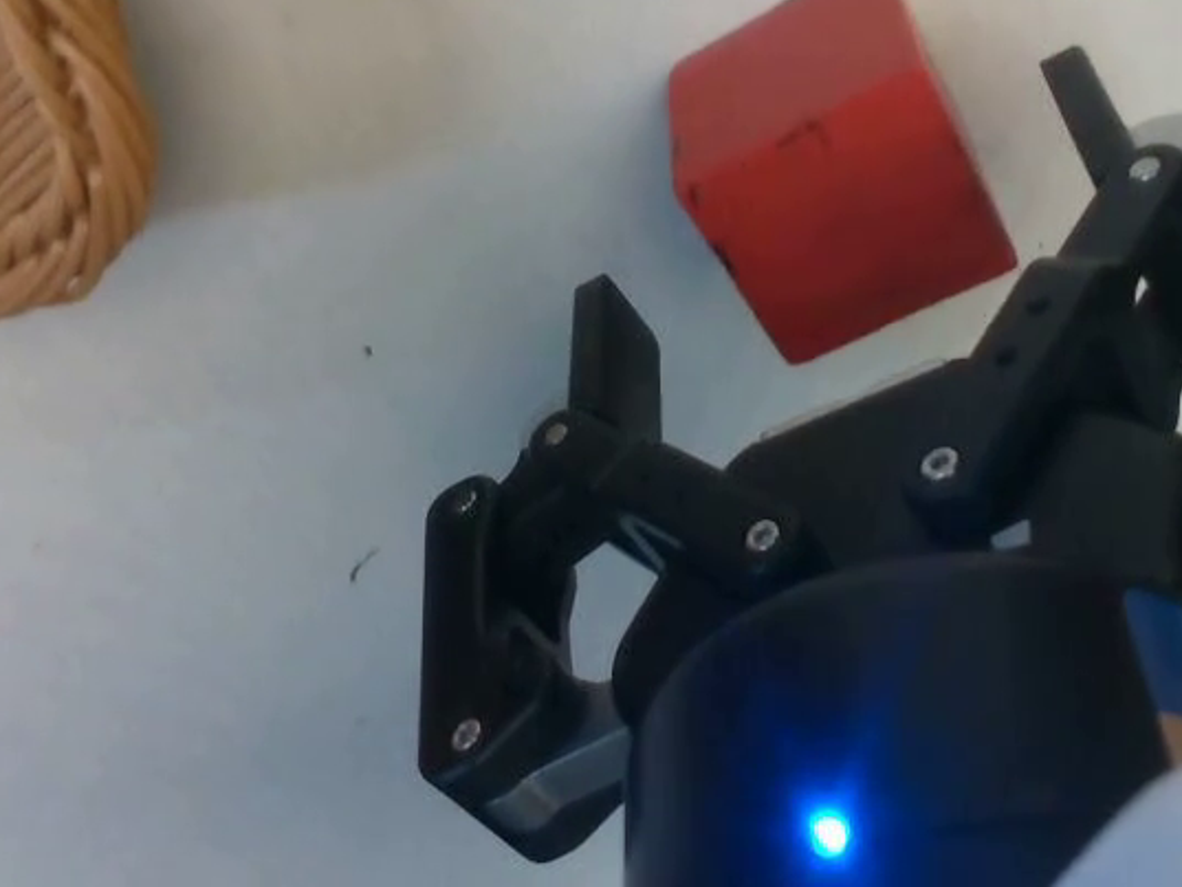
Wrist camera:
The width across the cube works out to 48 mm.
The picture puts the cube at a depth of 231 mm.
